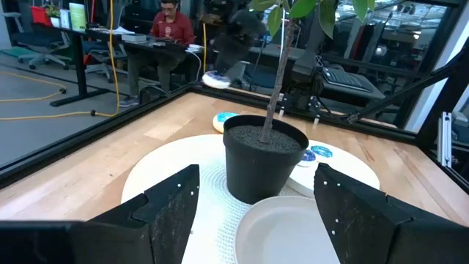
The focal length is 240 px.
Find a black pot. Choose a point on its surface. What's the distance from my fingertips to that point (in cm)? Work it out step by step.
Where the fingertips would meet: at (258, 176), depth ≈ 11.0 cm
Black pot: at (264, 157), depth ≈ 28.9 cm
Forward = object depth - fingertip depth = 28.9 - 11.0 = 17.9 cm
Right of the fingertips ≈ 2.3 cm
Down from the fingertips ≈ 0.8 cm
Distance = √(forward² + right² + down²) = √(17.9² + 2.3² + 0.8²) = 18.1 cm
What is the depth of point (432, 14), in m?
2.995
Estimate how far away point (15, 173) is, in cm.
31.4
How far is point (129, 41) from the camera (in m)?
2.002
